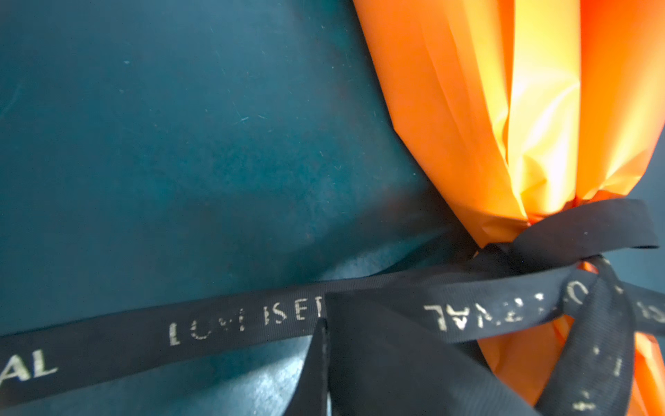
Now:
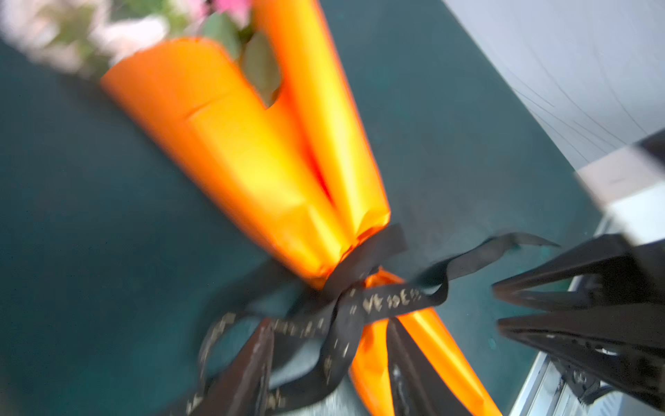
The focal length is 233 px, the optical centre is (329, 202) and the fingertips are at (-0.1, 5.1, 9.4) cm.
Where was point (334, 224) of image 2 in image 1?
[576, 149]
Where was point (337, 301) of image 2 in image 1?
[571, 271]
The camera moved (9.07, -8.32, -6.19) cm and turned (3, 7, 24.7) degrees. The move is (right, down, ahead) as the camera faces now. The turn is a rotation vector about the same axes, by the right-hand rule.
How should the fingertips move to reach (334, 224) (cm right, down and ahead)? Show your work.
In image 1: (576, 149)
Lens distortion: small
With the camera's turn undone = (576, 149) rotated by (-3, -7, -24.7) degrees = (484, 85)
Disparity in x = 484 - 334 = 150 px
Pixels from centre = 484 - 329 = 155 px
Depth = (focal length × move right - pixels from centre × move ahead) / disparity = (233 × 9.07 - 155 × (-6.19)) / 150 = (2113.31 - (-959.45)) / 150 = 3072.76 / 150 = 20.5 cm
Right of the camera = (x - centre x) × depth / focal length = (334 - 329) × 20.5 / 233 = 0.4 cm
Down from the camera = (y - centre y) × depth / focal length = (224 - 202) × 20.5 / 233 = 1.9 cm
Offset = (right, down, depth) - fingertips = (0.4, 1.9, 20.5) - (-0.1, 5.1, 9.4) = (0.5, -3.2, 11.1) cm
If I closed now, would that point be between the fingertips? no
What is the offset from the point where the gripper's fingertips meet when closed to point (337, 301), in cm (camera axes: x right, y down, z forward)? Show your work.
In image 1: (571, 271)
Lens distortion: small
With the camera's turn undone = (571, 271) rotated by (-3, -7, -24.7) degrees = (528, 184)
Disparity in x = 528 - 337 = 191 px
Pixels from centre = 528 - 329 = 199 px
Depth = (focal length × move right - pixels from centre × move ahead) / disparity = (233 × 9.07 - 199 × (-6.19)) / 191 = (2113.31 - (-1231.81)) / 191 = 3345.12 / 191 = 17.5 cm
Right of the camera ≈ 0.6 cm
Down from the camera ≈ 7.0 cm
Offset = (right, down, depth) - fingertips = (0.6, 7.0, 17.5) - (-0.1, 5.1, 9.4) = (0.7, 1.9, 8.1) cm
If I closed now, would that point be between the fingertips? no
